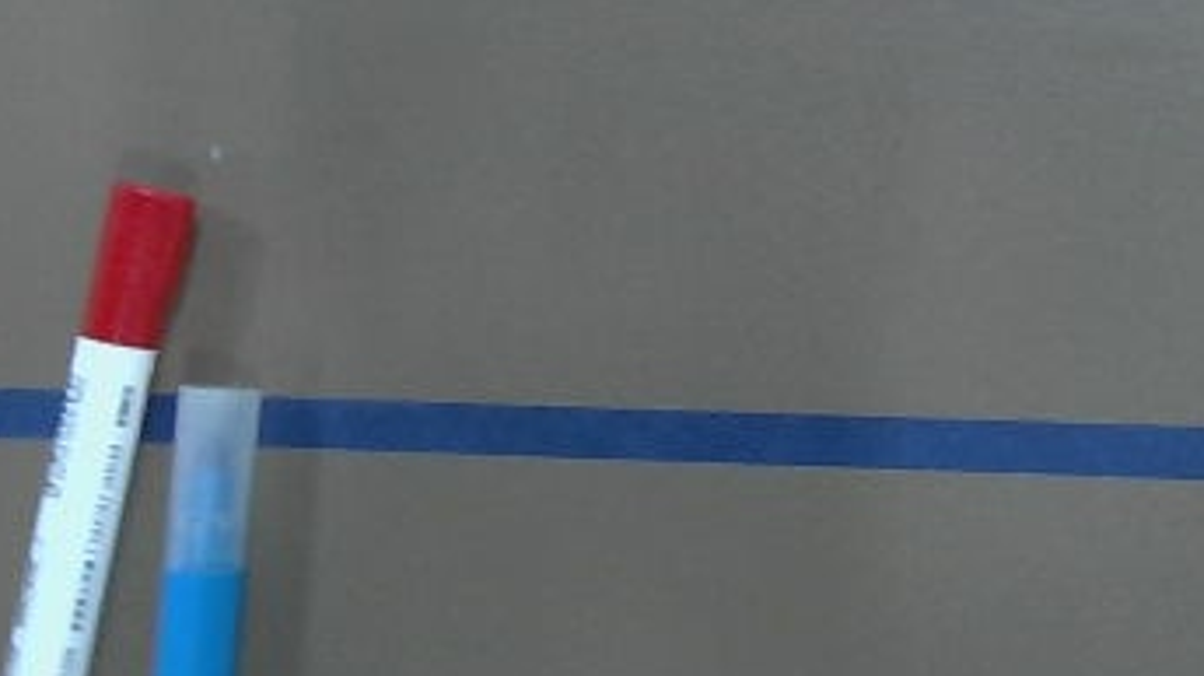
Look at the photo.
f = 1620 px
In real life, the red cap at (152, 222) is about 1.2 inches long.
